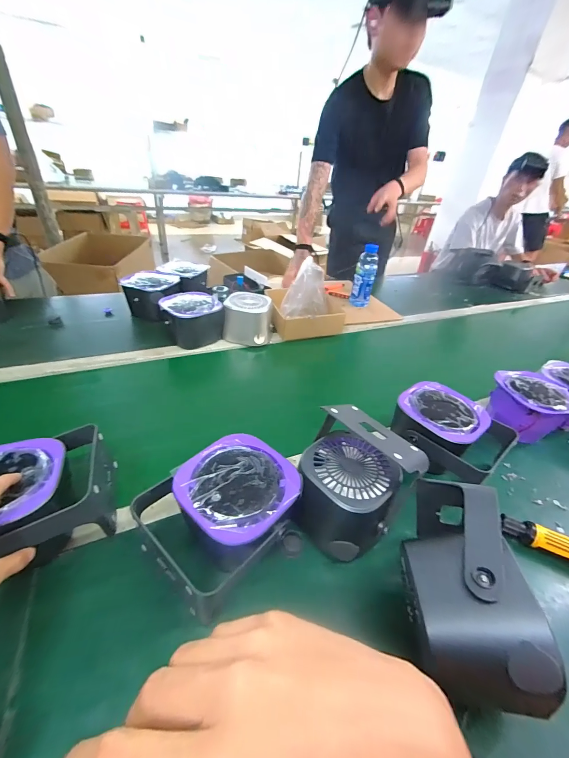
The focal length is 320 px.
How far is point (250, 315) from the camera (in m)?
0.84
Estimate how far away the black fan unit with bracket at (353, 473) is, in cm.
44.7
